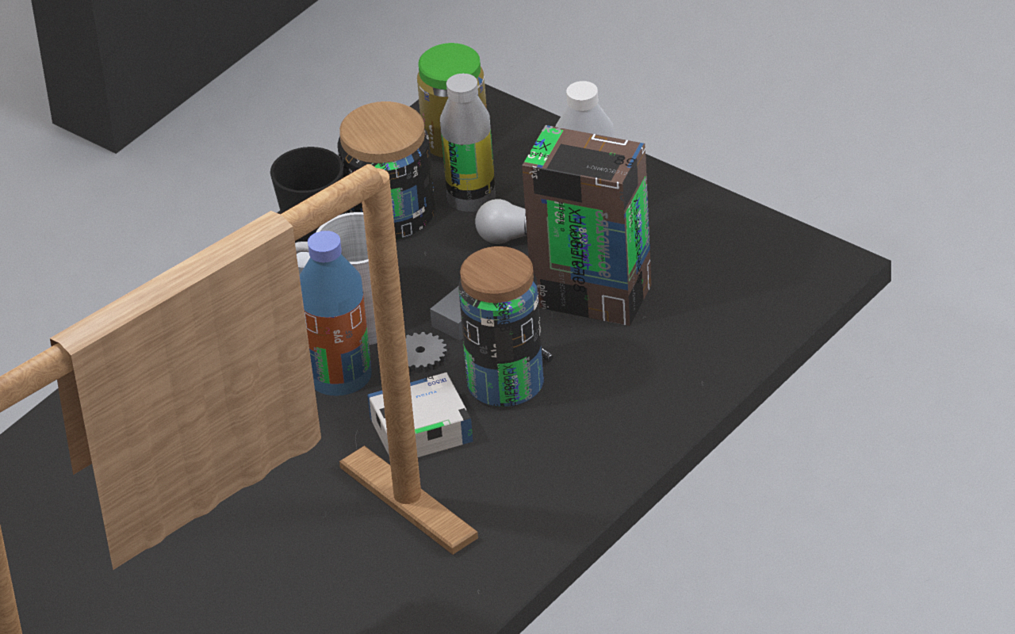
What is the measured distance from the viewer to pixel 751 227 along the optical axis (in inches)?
147.34

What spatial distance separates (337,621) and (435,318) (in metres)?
0.397

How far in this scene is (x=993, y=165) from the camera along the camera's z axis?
4.935m

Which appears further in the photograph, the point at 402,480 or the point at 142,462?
the point at 402,480

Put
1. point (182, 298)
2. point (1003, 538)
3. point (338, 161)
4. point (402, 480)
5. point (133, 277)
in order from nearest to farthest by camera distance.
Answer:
point (182, 298) → point (402, 480) → point (338, 161) → point (1003, 538) → point (133, 277)

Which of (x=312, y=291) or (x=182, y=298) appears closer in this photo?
(x=182, y=298)

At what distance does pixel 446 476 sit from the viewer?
11.473 feet

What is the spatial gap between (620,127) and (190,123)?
57.6cm

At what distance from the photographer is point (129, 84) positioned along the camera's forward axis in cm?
502.1

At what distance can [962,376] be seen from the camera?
463.1 cm

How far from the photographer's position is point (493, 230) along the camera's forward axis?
3718mm

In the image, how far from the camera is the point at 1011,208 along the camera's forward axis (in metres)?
4.867

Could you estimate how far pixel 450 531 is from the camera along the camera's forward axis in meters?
3.425

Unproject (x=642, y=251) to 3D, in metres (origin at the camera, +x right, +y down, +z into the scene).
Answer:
(0.129, -0.062, 3.633)

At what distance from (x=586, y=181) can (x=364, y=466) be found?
336mm

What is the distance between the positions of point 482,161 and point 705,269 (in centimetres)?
24.7

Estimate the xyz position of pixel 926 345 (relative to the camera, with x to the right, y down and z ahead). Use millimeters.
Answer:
(513, 34, 4677)

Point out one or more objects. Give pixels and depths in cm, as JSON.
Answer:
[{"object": "bottle", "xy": [466, 146], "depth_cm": 373.2}]
